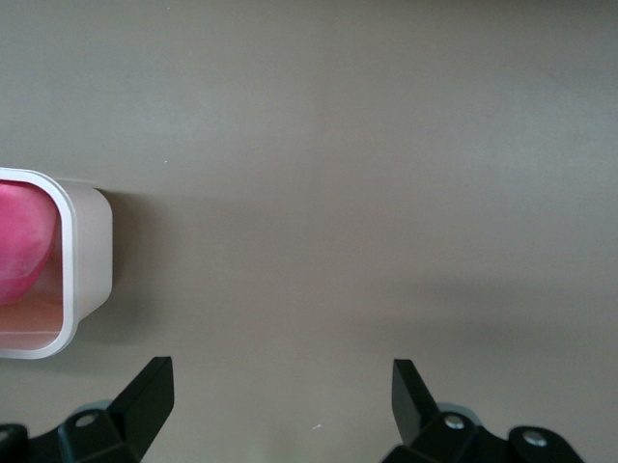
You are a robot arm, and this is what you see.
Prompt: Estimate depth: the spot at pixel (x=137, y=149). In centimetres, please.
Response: 56.7 centimetres

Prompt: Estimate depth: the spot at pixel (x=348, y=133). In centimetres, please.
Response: 55.6 centimetres

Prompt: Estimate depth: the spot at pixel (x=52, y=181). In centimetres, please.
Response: 44.7 centimetres

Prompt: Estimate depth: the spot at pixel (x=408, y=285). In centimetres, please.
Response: 58.5 centimetres

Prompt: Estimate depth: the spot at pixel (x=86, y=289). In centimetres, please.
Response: 48.4 centimetres

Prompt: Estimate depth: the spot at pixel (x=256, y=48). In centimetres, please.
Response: 54.3 centimetres

